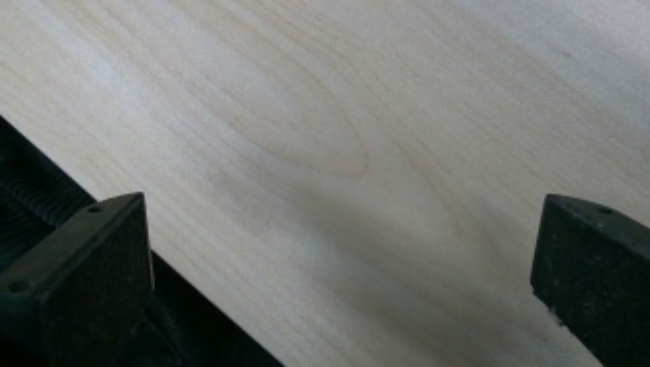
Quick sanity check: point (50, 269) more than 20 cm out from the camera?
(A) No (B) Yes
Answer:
A
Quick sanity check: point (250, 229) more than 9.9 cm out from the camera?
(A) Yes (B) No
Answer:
A
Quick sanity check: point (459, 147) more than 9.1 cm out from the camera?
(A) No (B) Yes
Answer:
B
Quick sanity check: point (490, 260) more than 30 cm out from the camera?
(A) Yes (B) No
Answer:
B
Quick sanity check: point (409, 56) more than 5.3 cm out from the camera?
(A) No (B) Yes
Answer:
B
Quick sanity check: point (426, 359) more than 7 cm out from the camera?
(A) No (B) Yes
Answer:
B
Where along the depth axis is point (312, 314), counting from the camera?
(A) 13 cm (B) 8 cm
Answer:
A
